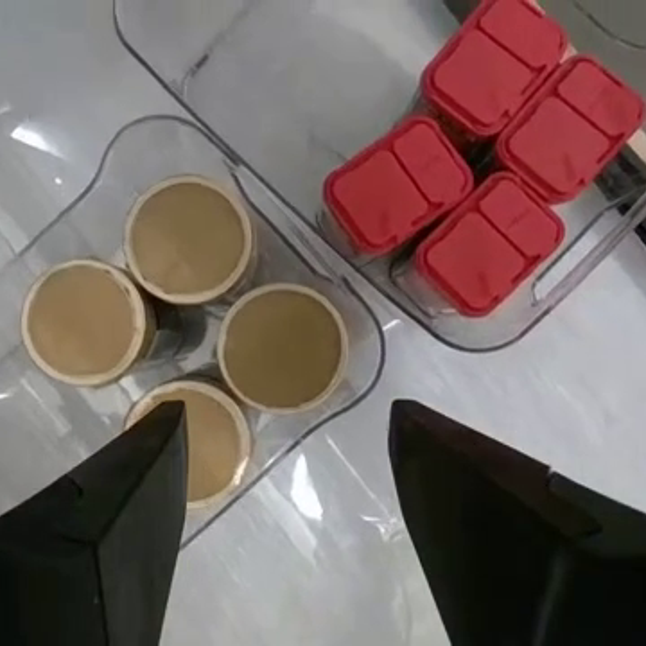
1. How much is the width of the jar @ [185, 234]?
5.9 cm.
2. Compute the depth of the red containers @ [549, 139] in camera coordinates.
27.9 cm.
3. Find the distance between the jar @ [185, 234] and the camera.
26.3 cm.
